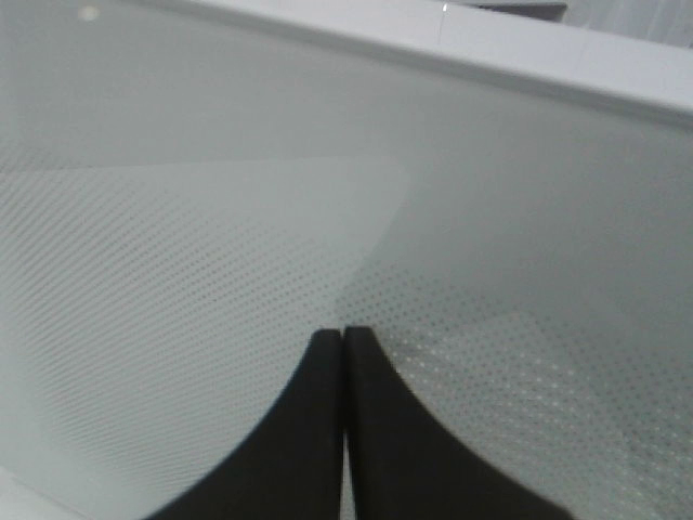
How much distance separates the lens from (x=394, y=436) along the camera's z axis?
0.076m

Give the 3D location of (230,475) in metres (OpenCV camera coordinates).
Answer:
(-0.014, 0.030, 0.068)

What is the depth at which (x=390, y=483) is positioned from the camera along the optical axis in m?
0.064

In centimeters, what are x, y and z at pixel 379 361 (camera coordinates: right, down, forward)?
(0.7, 2.3, 10.0)

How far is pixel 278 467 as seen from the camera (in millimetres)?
69

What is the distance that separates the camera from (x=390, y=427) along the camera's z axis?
0.079 meters

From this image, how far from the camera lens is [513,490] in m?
0.062

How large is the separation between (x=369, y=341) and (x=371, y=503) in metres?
0.048

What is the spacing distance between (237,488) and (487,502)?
2.9 centimetres

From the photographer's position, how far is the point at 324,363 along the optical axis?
0.327ft

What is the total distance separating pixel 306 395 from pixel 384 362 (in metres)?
0.018

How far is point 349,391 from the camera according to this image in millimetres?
97

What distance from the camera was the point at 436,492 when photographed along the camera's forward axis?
0.203ft

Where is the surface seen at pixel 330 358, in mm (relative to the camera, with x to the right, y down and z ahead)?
(-3, 23, 102)

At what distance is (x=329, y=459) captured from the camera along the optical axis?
7.1 centimetres
